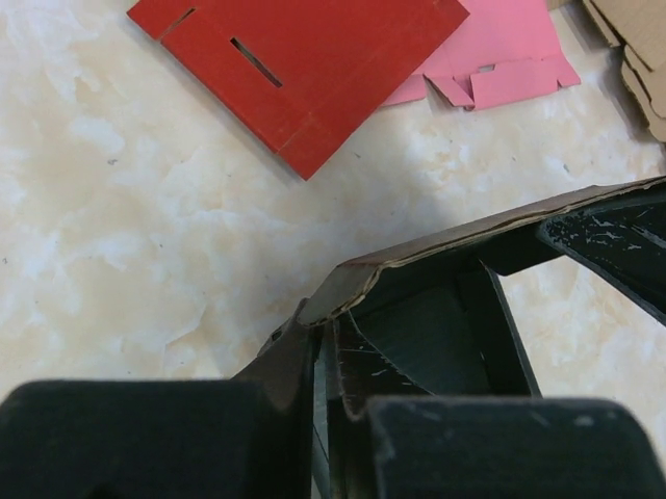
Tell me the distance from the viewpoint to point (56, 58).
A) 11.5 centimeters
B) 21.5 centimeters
B) 21.5 centimeters
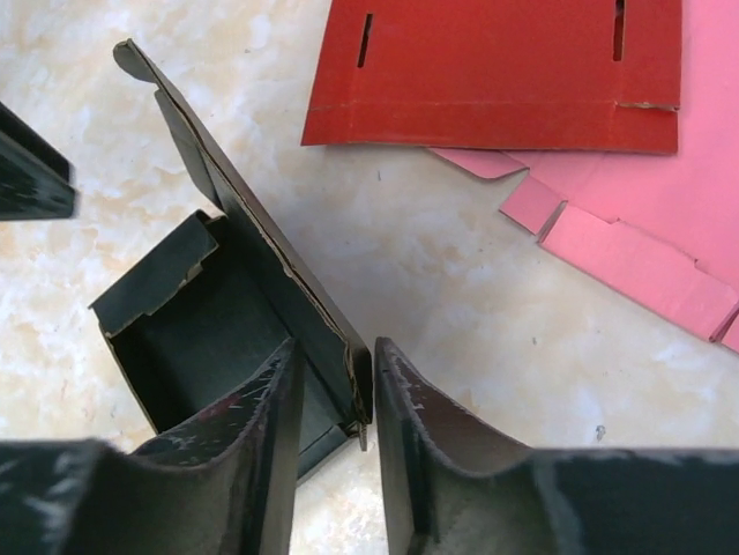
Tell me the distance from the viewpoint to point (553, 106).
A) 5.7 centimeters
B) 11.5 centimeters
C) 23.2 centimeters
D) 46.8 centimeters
C) 23.2 centimeters
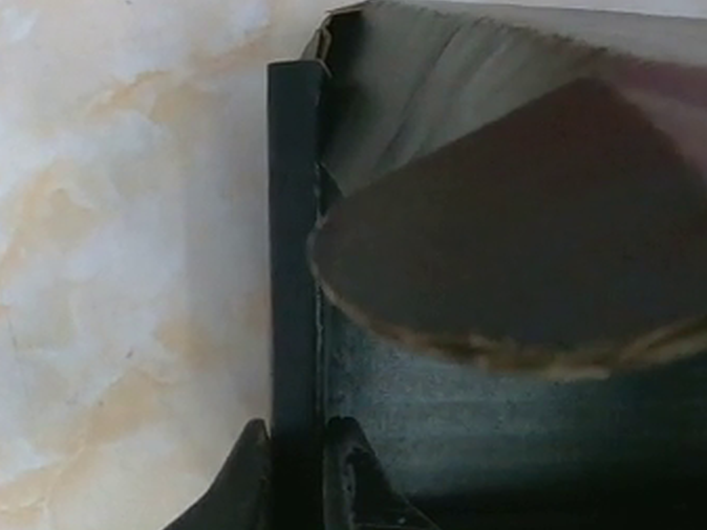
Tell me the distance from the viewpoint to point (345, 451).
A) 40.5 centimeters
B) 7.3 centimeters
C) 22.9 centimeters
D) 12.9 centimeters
D) 12.9 centimeters
